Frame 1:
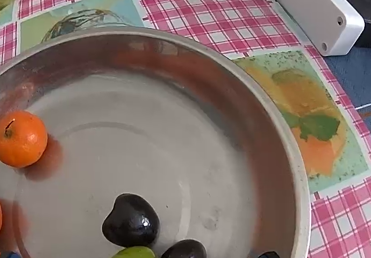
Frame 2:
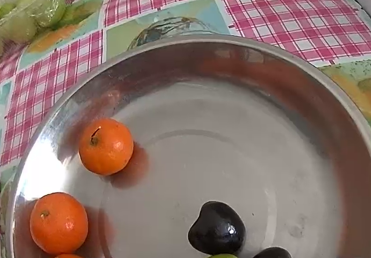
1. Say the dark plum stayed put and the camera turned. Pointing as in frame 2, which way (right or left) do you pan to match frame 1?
Right.
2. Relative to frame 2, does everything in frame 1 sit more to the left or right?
Left.
